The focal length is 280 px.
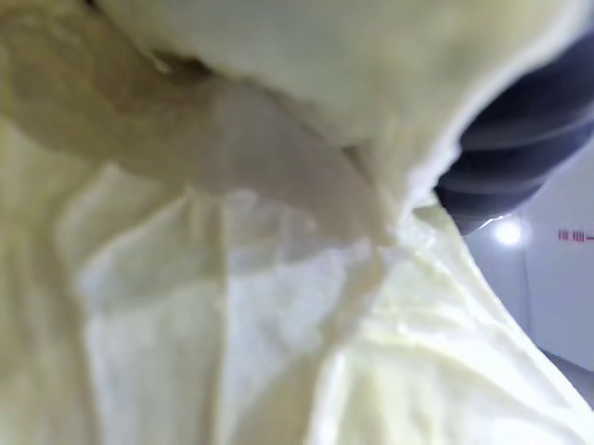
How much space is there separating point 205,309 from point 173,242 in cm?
3.1

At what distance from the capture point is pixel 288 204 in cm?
10.6

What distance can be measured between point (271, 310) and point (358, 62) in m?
0.089

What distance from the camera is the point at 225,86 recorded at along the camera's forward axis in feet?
0.235

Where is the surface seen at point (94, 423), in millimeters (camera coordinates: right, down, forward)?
(-56, 50, 74)

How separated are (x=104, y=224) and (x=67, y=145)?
43mm

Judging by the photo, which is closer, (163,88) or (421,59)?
(421,59)

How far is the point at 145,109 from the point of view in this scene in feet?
0.403

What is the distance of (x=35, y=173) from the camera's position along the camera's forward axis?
0.113 meters

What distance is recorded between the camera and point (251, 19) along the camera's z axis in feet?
0.184

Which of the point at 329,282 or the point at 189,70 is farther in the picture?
the point at 329,282

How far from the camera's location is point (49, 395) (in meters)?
0.085

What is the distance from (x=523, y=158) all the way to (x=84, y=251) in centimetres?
14.5

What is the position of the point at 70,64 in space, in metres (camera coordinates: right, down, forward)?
(-0.100, -0.072, 0.118)

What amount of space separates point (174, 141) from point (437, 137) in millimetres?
105

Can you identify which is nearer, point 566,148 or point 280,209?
point 566,148

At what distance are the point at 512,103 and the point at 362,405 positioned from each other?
0.249 feet

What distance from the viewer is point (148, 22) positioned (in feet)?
0.203

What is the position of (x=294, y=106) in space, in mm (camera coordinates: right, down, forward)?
(-3, -42, 93)

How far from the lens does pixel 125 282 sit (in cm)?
10.7

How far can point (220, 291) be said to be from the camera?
110mm
